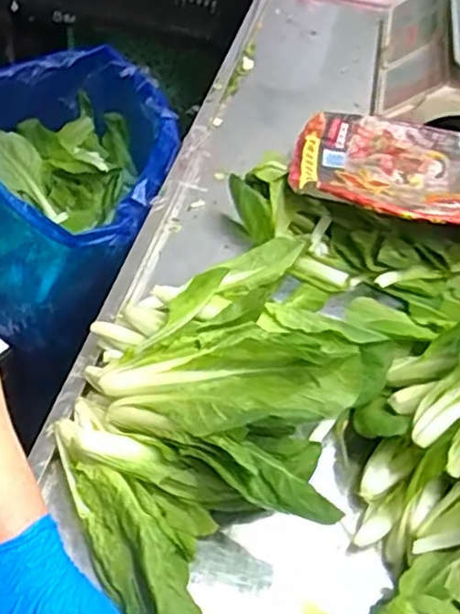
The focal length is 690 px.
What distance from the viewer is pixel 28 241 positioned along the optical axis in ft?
2.883

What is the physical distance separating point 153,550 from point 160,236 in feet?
1.303

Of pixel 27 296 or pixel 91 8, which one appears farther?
pixel 91 8

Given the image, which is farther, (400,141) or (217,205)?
(400,141)

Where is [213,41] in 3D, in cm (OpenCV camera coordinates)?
(-4.3, -53.1, 142.5)

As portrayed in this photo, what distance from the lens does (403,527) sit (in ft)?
1.941

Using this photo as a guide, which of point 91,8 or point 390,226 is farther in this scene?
point 91,8

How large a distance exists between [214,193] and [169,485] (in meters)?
0.424

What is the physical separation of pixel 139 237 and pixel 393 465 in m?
0.369

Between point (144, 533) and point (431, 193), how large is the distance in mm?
568

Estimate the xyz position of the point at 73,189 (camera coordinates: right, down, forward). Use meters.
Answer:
(-0.230, -0.170, 0.982)

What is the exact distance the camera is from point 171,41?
1444 millimetres

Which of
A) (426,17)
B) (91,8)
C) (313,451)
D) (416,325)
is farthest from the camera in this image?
(91,8)

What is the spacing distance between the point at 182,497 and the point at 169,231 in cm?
35.5

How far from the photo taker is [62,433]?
58.0cm

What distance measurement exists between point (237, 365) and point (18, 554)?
0.961ft

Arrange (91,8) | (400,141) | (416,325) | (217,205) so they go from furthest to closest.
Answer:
(91,8)
(400,141)
(217,205)
(416,325)

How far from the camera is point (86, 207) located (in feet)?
3.207

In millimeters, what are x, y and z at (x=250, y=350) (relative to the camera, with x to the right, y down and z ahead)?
(13, 37, 584)

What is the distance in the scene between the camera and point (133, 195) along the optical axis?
82.6 cm

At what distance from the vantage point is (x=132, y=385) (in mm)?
598

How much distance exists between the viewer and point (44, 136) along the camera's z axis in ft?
3.242

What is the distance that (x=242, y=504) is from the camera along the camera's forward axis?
578 millimetres
